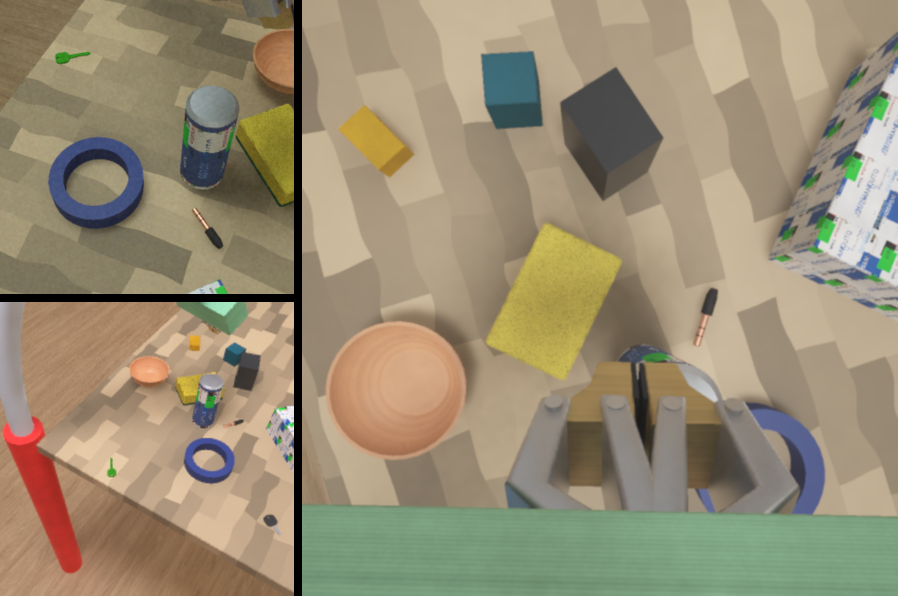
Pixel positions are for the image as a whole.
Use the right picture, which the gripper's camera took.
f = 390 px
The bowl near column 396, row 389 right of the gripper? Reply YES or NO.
NO
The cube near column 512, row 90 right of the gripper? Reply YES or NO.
NO
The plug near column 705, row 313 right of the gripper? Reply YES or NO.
YES
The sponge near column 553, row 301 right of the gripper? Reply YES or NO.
NO
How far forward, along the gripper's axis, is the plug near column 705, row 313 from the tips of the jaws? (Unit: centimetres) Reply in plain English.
Moving straight along its axis, the tool tip reaches the level of the plug near column 705, row 313 after 20.8 centimetres.
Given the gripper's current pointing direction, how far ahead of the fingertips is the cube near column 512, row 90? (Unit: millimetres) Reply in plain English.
To be level with the cube near column 512, row 90, the gripper must still advance 259 millimetres.
